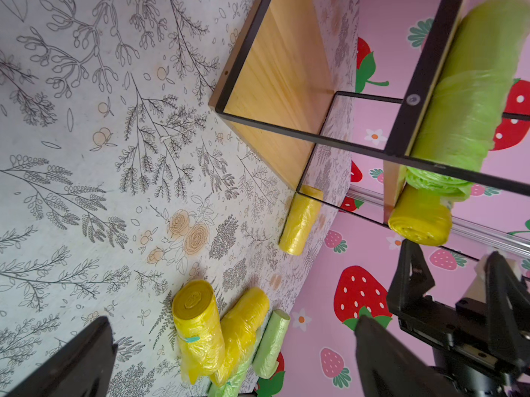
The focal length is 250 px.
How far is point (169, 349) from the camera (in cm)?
31.8
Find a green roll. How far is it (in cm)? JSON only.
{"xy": [268, 348], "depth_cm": 58.7}
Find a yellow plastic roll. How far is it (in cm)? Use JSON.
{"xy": [196, 317], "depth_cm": 27.3}
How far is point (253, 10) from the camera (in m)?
0.262
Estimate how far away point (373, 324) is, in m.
0.088
